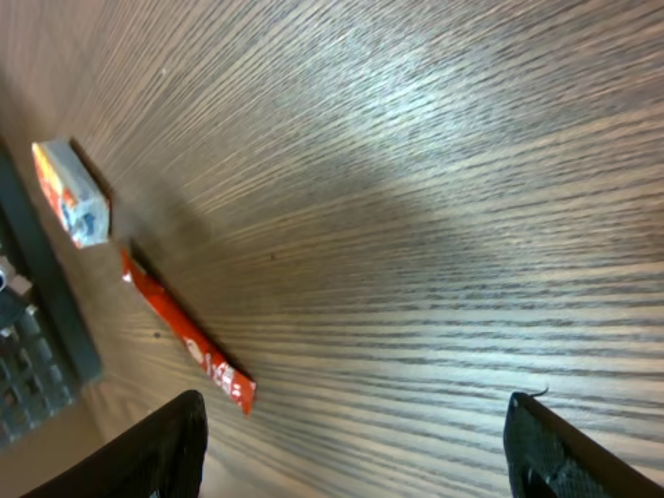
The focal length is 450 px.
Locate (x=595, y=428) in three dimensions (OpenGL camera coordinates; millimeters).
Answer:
(75, -51, -123)

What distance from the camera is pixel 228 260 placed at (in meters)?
0.245

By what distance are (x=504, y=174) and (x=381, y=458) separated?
0.490 feet

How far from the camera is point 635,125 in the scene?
0.092 meters

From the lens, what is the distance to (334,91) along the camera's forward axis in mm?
151

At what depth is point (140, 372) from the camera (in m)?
0.468

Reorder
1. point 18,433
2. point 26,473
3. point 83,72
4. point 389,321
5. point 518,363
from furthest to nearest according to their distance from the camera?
1. point 26,473
2. point 18,433
3. point 83,72
4. point 389,321
5. point 518,363

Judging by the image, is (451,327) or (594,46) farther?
(451,327)

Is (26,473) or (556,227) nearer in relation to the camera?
(556,227)

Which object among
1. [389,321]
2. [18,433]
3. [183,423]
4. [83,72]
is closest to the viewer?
[183,423]

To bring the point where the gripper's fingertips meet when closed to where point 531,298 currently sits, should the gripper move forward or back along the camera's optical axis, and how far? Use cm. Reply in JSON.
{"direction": "forward", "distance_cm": 2.9}

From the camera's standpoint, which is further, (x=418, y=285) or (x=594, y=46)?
(x=418, y=285)

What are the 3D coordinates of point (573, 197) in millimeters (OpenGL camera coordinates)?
(59, 13, -107)

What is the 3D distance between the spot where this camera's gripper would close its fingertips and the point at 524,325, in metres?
0.063

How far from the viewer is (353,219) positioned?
0.542ft

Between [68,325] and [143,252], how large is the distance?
1.048ft

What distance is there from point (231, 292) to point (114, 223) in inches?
6.43

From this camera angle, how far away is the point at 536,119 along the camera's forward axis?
10.7 cm

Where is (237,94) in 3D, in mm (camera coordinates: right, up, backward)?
(-39, 64, -189)

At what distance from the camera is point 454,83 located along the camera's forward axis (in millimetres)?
119

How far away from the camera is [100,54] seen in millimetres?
272

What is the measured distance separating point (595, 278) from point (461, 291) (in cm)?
4.1

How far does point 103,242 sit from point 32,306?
0.754 feet

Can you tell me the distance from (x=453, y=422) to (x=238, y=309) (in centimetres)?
13.8

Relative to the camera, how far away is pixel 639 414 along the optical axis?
113mm

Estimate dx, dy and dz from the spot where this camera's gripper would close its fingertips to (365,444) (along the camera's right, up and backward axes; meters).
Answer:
(0.012, -0.058, -0.118)

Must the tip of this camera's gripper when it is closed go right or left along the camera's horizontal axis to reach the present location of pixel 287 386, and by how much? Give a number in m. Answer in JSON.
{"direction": "left", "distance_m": 0.029}
